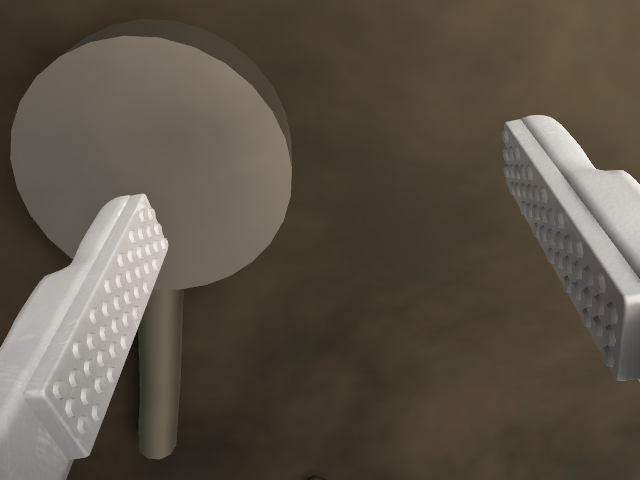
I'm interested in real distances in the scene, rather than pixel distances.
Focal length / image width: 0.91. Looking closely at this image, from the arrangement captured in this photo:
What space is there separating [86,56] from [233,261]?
0.07 meters

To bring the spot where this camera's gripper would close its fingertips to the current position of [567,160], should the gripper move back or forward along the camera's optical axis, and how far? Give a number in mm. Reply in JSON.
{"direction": "back", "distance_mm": 29}

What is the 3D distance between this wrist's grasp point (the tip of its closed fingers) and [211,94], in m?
0.04

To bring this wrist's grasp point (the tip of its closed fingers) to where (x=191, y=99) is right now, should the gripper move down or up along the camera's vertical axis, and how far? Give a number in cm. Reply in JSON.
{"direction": "up", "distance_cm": 2.4}

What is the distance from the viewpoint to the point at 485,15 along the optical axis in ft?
0.53

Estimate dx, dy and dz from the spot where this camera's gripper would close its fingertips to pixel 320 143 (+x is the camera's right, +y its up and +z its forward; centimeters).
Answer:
(-0.1, 1.8, 4.9)

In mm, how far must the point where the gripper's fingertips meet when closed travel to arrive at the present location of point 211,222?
49

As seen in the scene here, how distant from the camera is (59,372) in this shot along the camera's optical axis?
0.09 m

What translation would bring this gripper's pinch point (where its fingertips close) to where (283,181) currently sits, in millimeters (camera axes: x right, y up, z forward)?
(-11, 4, 30)

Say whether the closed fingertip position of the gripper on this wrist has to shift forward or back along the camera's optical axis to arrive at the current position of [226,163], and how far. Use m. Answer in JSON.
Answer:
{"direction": "forward", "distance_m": 0.027}

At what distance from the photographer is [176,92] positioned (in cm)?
15.0

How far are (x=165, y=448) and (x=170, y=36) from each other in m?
0.17

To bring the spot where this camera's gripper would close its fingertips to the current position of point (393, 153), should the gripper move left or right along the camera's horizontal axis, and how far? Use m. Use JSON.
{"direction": "right", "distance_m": 0.022}

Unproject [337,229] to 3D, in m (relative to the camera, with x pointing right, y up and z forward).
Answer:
(0.006, 0.004, 0.201)

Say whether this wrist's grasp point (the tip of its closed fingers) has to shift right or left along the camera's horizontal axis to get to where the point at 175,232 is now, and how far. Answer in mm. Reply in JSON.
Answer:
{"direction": "left", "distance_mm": 43}

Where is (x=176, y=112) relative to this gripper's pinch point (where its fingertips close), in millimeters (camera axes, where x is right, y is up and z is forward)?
(-39, 21, 19)

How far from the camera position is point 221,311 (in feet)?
0.73

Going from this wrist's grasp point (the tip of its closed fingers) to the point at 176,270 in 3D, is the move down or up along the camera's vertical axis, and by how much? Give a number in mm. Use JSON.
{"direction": "down", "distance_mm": 21}

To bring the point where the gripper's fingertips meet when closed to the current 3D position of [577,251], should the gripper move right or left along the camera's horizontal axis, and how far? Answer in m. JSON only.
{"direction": "right", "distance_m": 0.038}

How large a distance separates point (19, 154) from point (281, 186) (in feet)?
0.23
